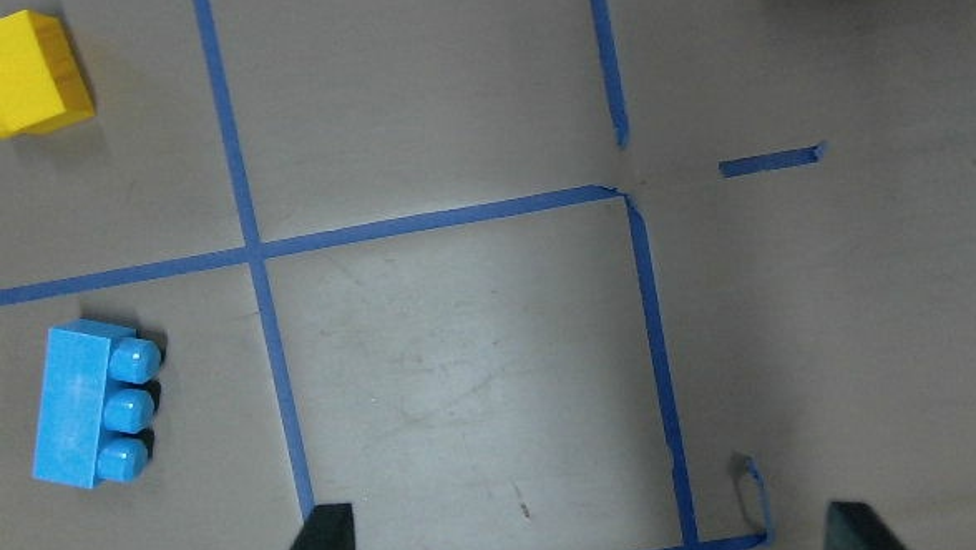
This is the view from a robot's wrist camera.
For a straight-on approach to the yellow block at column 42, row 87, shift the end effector 30 centimeters to the left and 11 centimeters up.
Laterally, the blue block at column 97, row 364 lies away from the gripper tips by 28 centimeters to the left.
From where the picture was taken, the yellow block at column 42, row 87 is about 45 centimeters away.
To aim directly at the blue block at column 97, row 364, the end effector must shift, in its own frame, down.
